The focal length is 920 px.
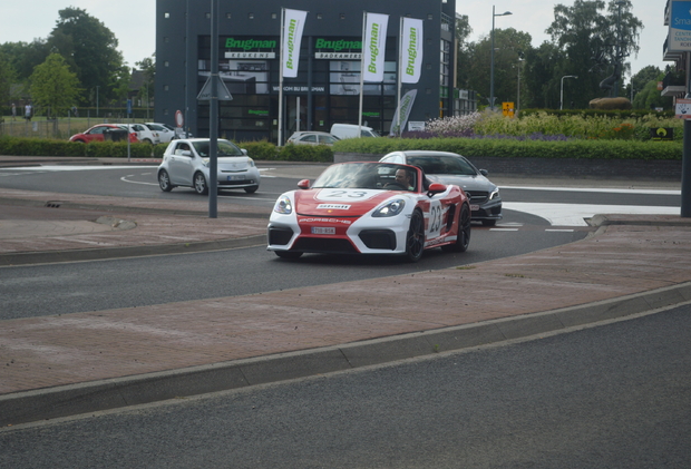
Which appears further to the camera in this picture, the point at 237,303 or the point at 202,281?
the point at 202,281

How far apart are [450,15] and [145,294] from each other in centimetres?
7349

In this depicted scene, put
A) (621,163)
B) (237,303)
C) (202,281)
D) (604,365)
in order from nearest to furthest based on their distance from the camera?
1. (604,365)
2. (237,303)
3. (202,281)
4. (621,163)

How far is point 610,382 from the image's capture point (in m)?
6.09

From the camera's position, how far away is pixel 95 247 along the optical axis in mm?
13058

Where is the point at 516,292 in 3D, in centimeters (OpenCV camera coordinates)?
(167, 57, 905)

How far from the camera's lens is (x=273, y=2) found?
6882 cm

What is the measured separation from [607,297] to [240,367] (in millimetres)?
4331

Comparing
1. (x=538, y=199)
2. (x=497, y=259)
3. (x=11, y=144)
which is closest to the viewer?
(x=497, y=259)

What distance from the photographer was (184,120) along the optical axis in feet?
232

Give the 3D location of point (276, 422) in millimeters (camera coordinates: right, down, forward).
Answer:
(-374, 1028, 5047)

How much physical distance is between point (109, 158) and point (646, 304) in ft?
146

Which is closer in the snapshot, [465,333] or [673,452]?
[673,452]

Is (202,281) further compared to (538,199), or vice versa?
(538,199)

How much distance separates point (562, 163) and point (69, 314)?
1154 inches

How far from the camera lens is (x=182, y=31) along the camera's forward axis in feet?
230

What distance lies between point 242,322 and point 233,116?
63852 mm

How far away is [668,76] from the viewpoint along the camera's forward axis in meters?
43.7

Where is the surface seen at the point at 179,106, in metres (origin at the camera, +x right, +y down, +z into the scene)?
(-12.63, -9.78, 70.50)

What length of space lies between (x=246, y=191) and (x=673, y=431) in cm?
2276

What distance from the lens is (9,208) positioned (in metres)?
20.1

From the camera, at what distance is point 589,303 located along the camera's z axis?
848 cm

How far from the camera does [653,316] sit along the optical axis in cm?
860
